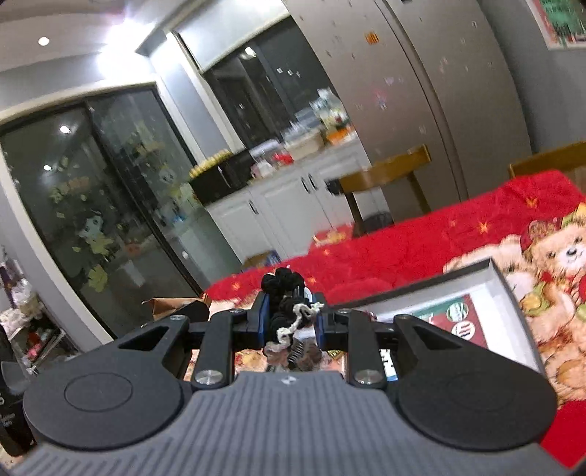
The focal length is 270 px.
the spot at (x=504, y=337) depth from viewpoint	21.7 centimetres.
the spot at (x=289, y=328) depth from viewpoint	11.3 centimetres.
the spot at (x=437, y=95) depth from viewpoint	103.4 centimetres.
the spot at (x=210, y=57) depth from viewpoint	194.7 centimetres.
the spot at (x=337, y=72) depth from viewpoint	112.6 centimetres.
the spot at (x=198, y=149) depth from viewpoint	235.6 centimetres.
